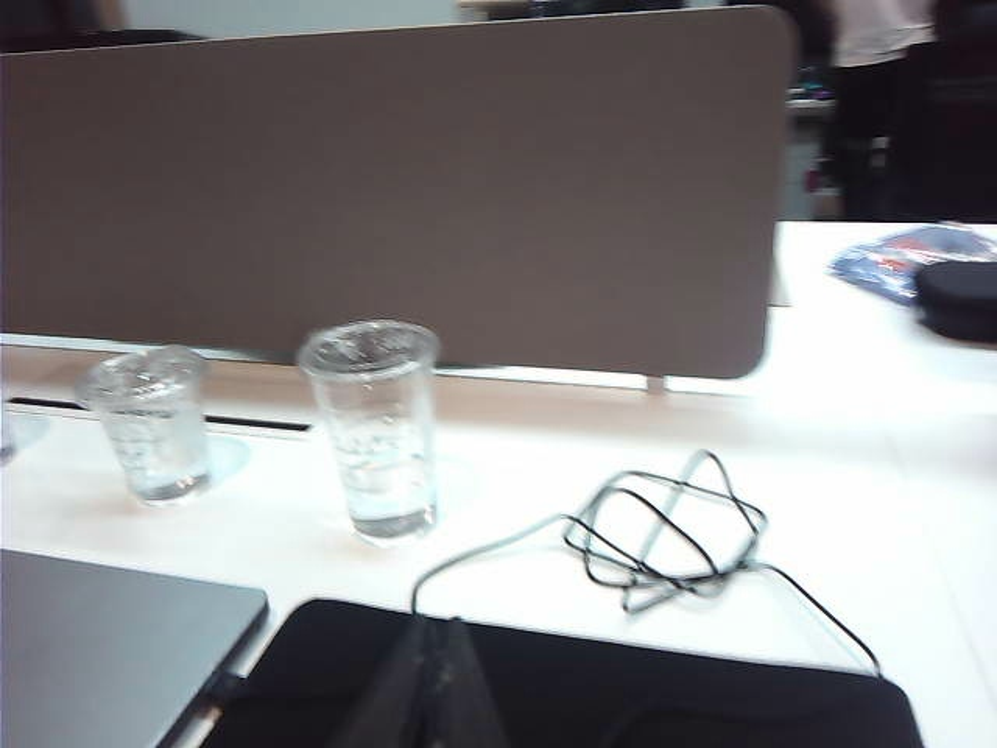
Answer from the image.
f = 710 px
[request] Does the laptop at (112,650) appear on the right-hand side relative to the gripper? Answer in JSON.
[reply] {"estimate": false}
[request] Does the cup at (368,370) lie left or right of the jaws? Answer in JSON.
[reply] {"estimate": "left"}
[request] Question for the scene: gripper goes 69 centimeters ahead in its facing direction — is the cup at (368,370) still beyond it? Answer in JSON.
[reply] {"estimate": false}
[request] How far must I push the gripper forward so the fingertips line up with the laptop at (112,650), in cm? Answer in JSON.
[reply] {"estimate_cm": 20.2}
